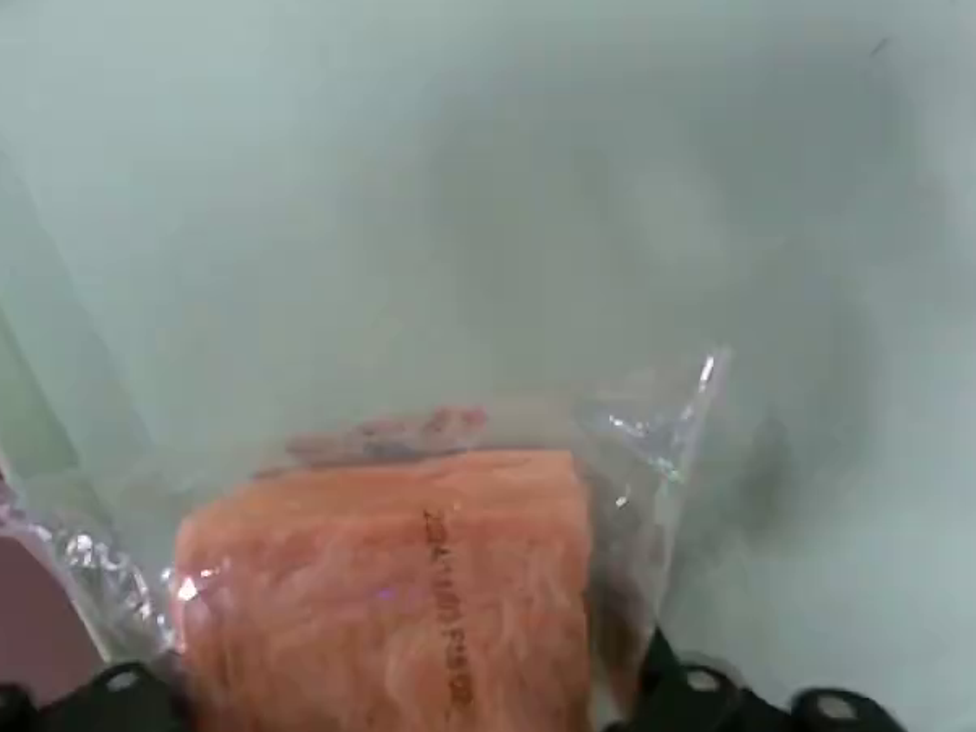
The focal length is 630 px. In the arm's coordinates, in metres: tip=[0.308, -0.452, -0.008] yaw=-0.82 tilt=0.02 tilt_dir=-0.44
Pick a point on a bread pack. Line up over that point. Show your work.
Bread pack: at (394, 599)
Where the gripper would land: (436, 592)
Error right in the image: about -0.004 m
Error up in the image: about 0.023 m
Image right, in the arm's axes = (cos(yaw), sin(yaw)) = (cos(-0.82), sin(-0.82)) = (0.682, -0.731)
Image up, in the arm's axes = (-sin(yaw), cos(yaw)) = (0.731, 0.682)
Move = error right * image right + error up * image up = -0.004 * (0.682, -0.731) + 0.023 * (0.731, 0.682) = (0.014, 0.019) m
Target = tip + move = (0.308, -0.452) + (0.014, 0.019) = (0.322, -0.433) m
Length of the move = sqrt(0.014^2 + 0.019^2) = 0.024 m
Lined up before moving (within 0.02 m)? 0.024 >= 0.02, so no
